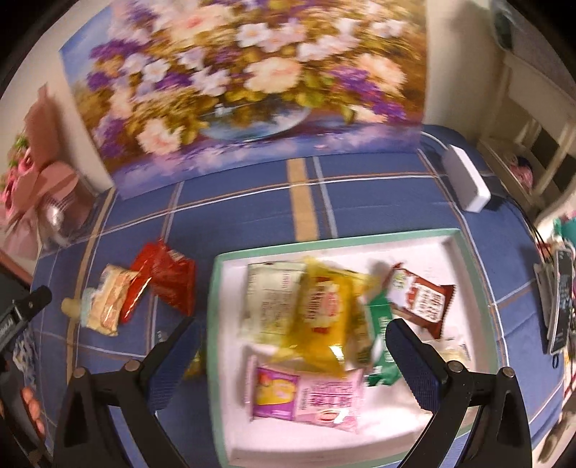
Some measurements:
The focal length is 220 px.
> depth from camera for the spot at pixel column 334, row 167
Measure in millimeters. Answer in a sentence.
As far as I can tell, the spot at pixel column 334, row 167 is 320 millimeters from the camera.
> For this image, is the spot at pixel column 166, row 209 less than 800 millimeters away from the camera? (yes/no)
Yes.
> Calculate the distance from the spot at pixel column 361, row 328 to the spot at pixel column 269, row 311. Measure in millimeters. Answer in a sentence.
The distance from the spot at pixel column 361, row 328 to the spot at pixel column 269, row 311 is 89 millimeters.
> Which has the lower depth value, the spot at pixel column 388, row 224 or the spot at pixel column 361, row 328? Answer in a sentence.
In this photo, of the spot at pixel column 388, row 224 and the spot at pixel column 361, row 328, the one closer to the camera is the spot at pixel column 361, row 328.
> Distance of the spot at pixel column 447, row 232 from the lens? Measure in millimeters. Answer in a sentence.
From the viewpoint of this photo, the spot at pixel column 447, row 232 is 220 millimeters away.
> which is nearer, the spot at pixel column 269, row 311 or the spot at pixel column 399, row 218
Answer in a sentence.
In the depth comparison of the spot at pixel column 269, row 311 and the spot at pixel column 399, row 218, the closer one is the spot at pixel column 269, row 311.
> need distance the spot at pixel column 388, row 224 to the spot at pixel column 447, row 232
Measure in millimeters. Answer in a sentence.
The spot at pixel column 388, row 224 and the spot at pixel column 447, row 232 are 79 millimeters apart.
